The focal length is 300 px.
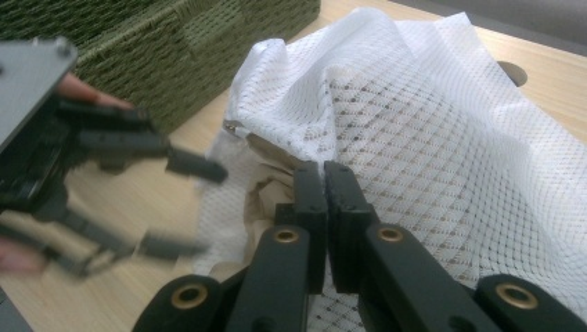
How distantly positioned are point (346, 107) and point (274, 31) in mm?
306

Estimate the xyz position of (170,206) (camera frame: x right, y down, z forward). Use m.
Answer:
(-0.123, 0.041, 0.302)

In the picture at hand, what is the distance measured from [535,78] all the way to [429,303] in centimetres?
43.8

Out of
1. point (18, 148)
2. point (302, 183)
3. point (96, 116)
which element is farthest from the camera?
point (96, 116)

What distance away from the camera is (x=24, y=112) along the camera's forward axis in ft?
0.375

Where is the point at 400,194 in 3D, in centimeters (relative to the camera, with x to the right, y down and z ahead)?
(4.9, 1.3, 13.7)

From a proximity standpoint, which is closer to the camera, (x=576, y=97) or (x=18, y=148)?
(x=18, y=148)

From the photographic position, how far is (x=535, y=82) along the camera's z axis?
0.363m

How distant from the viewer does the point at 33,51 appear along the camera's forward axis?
0.392 feet

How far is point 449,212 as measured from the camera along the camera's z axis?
0.464ft

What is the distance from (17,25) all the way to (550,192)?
632 mm

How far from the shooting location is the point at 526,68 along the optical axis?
1.234 ft

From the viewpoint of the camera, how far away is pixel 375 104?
14.5 cm

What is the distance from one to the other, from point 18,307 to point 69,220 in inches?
7.35

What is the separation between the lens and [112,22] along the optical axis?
1.532 feet

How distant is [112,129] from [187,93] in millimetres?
172

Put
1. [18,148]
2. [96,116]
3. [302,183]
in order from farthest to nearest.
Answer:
[96,116]
[18,148]
[302,183]

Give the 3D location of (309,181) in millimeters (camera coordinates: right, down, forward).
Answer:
(5, 5, 94)

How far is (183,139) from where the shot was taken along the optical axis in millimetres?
349

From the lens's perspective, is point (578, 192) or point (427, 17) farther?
point (427, 17)

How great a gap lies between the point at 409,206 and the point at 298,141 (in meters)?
0.058

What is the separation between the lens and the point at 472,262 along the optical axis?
143mm
